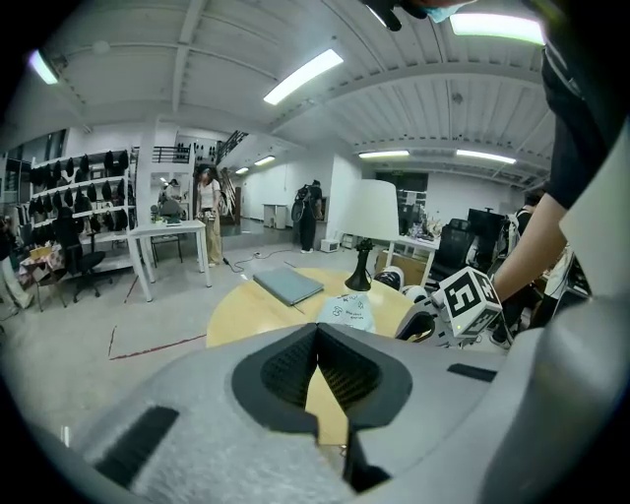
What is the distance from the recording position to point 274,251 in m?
3.225

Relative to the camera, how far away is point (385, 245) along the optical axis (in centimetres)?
451.1

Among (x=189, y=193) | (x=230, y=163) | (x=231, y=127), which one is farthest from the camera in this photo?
(x=230, y=163)

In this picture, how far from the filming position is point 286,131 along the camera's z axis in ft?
10.093

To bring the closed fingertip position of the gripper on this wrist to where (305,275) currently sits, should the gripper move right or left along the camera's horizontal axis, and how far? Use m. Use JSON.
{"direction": "left", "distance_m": 0.046}

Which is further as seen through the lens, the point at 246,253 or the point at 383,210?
the point at 246,253

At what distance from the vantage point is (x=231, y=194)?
191.45 inches

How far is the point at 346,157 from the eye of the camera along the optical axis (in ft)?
11.582

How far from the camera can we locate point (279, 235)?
3899 mm

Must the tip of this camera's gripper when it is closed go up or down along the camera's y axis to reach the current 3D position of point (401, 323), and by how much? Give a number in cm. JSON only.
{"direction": "down", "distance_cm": 10.1}

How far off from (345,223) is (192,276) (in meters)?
2.304

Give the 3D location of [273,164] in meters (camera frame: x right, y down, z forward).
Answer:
(-1.518, -3.090, 4.854)

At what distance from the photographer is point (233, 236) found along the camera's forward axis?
3.102m

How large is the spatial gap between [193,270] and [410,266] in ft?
10.296

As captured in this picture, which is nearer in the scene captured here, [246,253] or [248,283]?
[248,283]

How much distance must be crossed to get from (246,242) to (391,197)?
11.356ft

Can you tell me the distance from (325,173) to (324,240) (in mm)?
1698

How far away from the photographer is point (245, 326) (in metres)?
0.297

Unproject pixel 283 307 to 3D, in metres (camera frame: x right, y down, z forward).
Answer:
(-0.086, 0.156, 0.380)

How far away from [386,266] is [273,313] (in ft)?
6.314

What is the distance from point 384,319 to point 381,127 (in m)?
3.700

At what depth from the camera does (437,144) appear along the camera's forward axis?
7.352 feet

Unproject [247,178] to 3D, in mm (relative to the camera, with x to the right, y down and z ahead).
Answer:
(-3159, -3344, 6221)

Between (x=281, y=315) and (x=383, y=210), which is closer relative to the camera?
(x=281, y=315)

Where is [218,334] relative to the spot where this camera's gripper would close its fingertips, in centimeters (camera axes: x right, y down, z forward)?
(-21.3, 12.6, 14.6)

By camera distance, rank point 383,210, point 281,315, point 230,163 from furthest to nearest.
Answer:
point 230,163 > point 383,210 > point 281,315

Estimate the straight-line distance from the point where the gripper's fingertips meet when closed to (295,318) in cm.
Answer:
27.1
